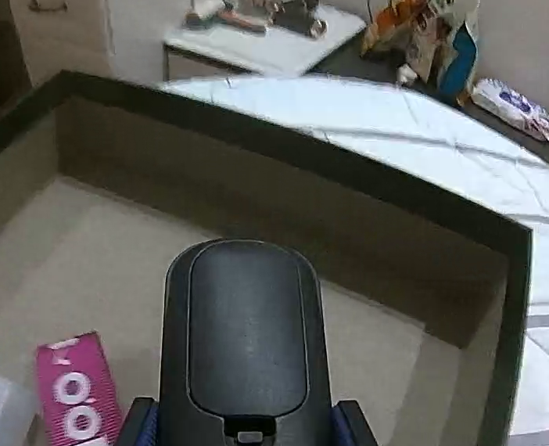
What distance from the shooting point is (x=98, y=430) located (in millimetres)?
132

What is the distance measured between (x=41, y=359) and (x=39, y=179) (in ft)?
0.385

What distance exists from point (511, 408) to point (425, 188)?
0.091 metres

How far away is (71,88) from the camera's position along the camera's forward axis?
0.223 m

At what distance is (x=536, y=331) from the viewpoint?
0.680 ft

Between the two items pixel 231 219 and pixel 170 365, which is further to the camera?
pixel 231 219

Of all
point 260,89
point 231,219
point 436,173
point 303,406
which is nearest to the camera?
point 303,406

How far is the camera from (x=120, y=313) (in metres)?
0.189

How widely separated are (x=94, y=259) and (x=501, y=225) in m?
0.174

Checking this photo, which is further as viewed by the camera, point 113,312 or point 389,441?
point 113,312

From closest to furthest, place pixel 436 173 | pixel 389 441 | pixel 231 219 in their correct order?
pixel 389 441 → pixel 231 219 → pixel 436 173

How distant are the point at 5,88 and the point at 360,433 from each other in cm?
187.4

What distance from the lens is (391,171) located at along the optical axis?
18.7cm

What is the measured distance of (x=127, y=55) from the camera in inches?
34.81

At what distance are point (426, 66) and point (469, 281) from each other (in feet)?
2.857

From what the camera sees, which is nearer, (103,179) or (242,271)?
(242,271)

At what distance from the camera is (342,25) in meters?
1.052

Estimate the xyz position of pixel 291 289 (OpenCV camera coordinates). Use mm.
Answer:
(4, 18, 126)

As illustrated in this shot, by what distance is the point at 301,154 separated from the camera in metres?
0.198

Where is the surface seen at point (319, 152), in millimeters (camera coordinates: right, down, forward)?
(18, -29, 195)

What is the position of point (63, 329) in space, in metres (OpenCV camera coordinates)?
(-0.086, 0.042, 0.180)

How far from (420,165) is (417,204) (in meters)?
0.099

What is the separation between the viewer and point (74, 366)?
14.6 centimetres
